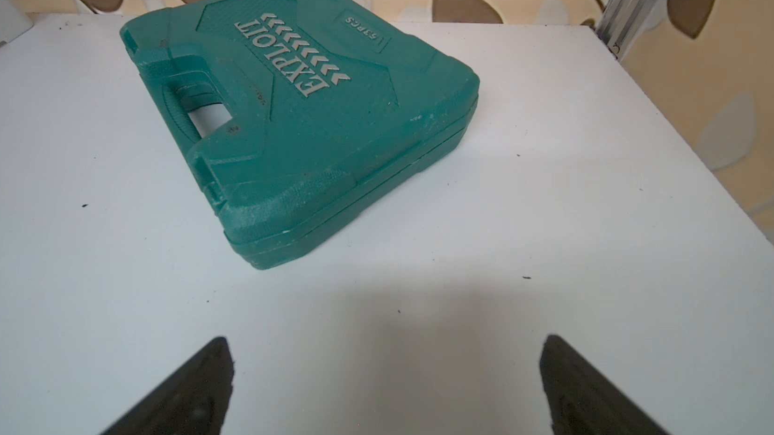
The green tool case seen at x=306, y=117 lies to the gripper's left.
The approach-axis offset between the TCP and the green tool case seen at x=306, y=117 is 126mm.
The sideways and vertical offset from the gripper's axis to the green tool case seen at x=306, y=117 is 49mm left and 33mm up.
